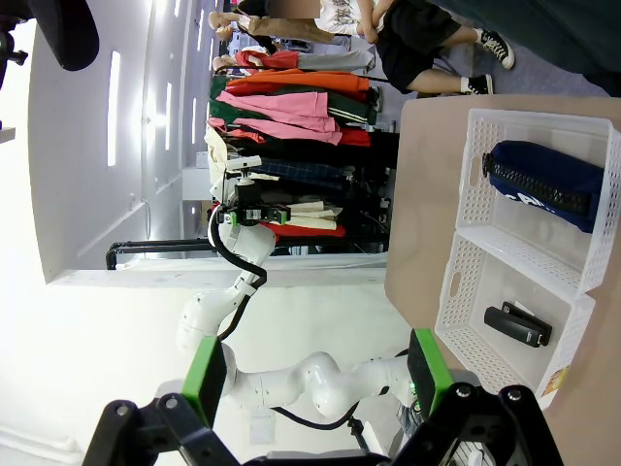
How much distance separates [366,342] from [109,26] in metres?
3.240

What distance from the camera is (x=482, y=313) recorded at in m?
0.607

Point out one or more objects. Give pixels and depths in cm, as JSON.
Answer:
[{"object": "pouch", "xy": [543, 185], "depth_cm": 35.0}, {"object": "stapler", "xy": [516, 323], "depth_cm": 46.3}]

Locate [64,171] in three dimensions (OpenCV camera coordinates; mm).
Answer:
(-1738, -472, 2021)

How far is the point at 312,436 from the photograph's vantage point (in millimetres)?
2343

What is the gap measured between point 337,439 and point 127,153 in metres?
3.294

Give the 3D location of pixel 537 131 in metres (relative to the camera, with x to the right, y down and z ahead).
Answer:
(0.351, -0.166, 0.452)

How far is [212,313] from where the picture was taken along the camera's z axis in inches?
31.46

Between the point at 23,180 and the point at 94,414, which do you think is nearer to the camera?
the point at 23,180

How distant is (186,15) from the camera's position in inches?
178.90

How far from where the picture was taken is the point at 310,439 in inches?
92.36

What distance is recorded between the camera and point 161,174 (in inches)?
180.15

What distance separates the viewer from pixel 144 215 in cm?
391.1

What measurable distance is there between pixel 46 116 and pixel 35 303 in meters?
1.216

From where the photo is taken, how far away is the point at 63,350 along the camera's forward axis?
189.1 centimetres

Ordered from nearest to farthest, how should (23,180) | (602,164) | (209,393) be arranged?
(209,393) → (602,164) → (23,180)

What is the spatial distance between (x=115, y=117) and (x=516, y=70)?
10.454 feet

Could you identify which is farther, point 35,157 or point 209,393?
point 35,157
